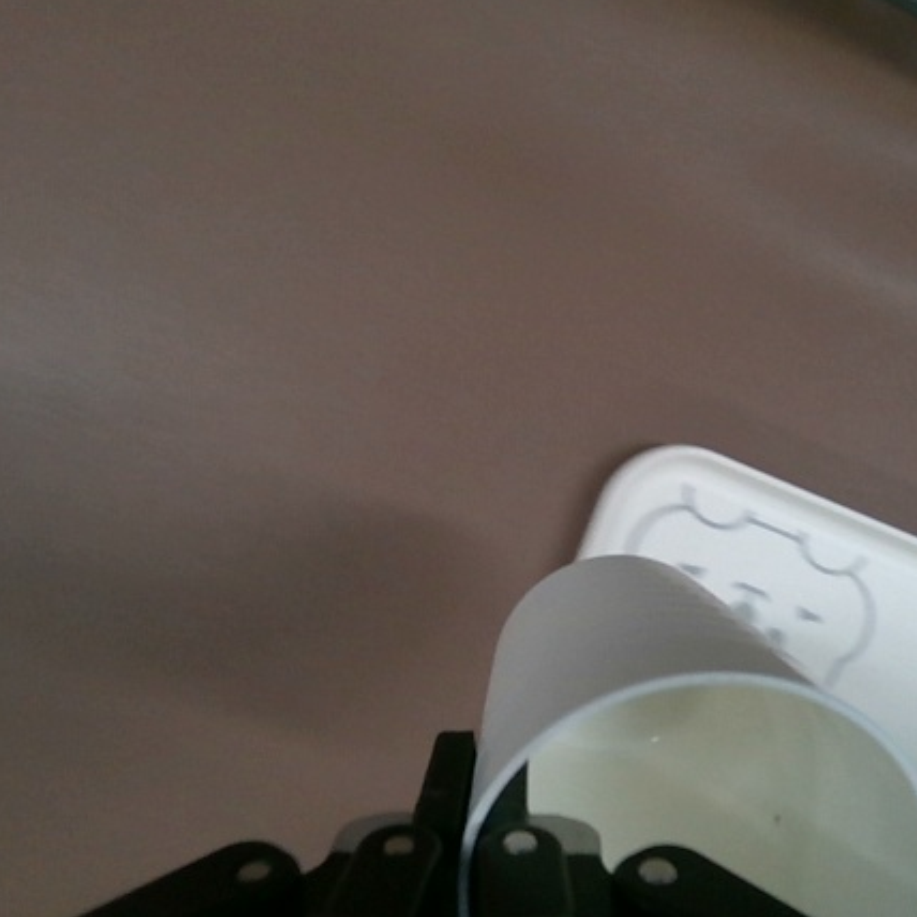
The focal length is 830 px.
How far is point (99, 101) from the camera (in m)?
0.30
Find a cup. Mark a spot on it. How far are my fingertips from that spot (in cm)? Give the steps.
Where the fingertips would meet: pixel (479, 811), depth ≈ 16.4 cm
Cup: pixel (660, 725), depth ≈ 21.3 cm
Forward = object depth - fingertip depth = 21.3 - 16.4 = 4.9 cm
Right of the fingertips ≈ 4.3 cm
Down from the fingertips ≈ -0.4 cm
Distance = √(forward² + right² + down²) = √(4.9² + 4.3² + (-0.4)²) = 6.5 cm
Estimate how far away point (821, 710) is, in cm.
16.4
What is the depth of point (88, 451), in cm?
30.2
